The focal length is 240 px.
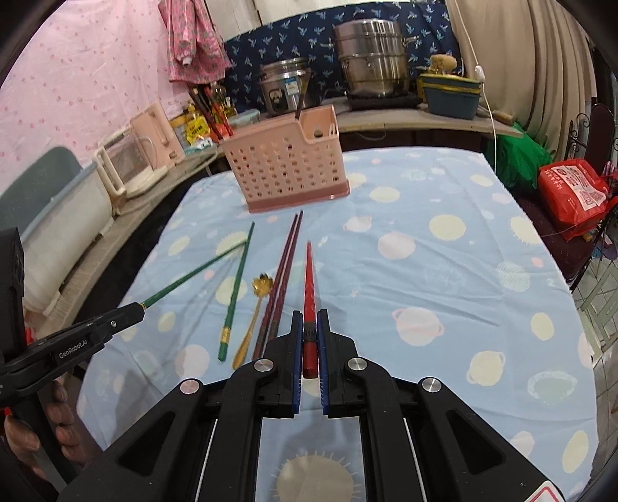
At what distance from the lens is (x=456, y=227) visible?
27.7 cm

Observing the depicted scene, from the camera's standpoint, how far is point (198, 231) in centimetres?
43.2

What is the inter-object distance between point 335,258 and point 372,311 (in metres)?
0.089

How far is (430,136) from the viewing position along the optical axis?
0.664m

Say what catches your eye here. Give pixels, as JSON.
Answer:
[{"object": "glossy red chopstick", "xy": [309, 285]}]

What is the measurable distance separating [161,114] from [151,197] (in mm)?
305

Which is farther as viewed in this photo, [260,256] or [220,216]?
[220,216]

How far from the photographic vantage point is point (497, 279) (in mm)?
207

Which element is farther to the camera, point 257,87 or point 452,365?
point 257,87

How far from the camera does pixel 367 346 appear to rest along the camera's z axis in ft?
0.668

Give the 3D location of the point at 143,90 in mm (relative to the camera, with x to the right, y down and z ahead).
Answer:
(-783, -791, 694)

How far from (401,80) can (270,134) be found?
704 mm

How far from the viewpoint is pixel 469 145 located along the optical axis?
64.8cm

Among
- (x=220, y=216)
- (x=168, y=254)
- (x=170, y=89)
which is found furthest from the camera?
(x=170, y=89)

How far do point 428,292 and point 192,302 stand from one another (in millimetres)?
293

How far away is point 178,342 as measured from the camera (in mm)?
252

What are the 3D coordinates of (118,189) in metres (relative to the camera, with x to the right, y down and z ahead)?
(-0.591, -0.218, 0.539)

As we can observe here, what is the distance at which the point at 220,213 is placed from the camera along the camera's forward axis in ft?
1.491
